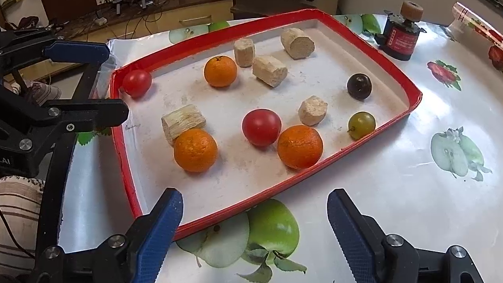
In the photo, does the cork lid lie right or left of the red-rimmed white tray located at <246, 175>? right
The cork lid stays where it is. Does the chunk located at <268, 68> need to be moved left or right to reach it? right
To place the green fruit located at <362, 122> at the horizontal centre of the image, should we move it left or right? left
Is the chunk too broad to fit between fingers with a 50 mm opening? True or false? false
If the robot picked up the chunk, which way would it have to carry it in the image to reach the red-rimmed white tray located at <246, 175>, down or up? down
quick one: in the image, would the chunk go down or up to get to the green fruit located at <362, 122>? down
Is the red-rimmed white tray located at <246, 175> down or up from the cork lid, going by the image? down
